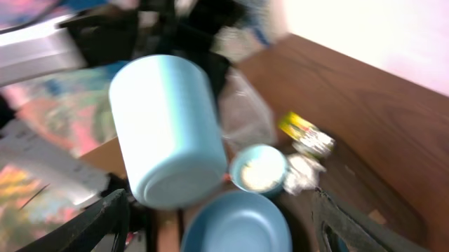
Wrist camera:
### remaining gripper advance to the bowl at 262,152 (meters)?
0.379 meters

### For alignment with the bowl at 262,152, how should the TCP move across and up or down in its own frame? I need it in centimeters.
9.1 centimeters right, 20.6 centimeters down

